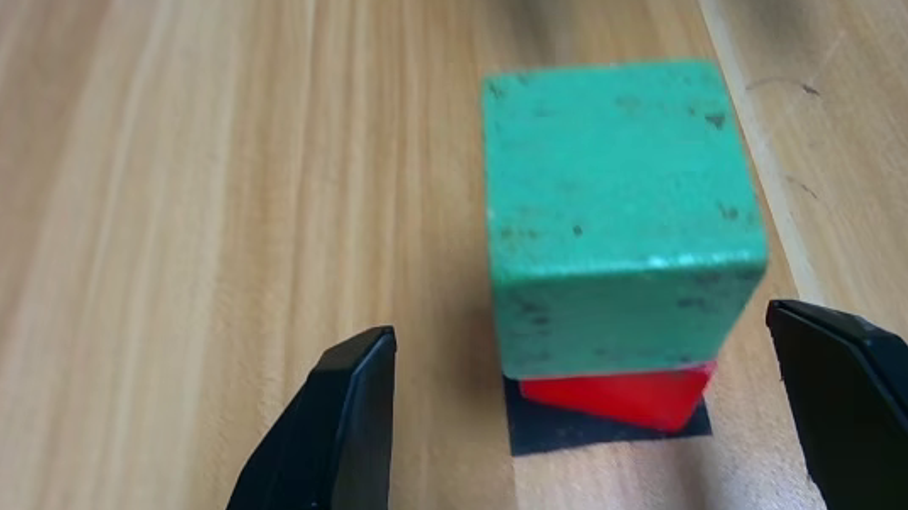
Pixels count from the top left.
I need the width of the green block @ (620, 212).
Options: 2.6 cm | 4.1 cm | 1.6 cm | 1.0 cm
4.1 cm
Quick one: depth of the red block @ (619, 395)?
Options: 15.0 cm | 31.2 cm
15.0 cm
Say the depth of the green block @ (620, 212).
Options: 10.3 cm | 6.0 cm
10.3 cm
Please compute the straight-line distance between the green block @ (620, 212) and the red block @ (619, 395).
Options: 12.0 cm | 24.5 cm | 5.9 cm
5.9 cm
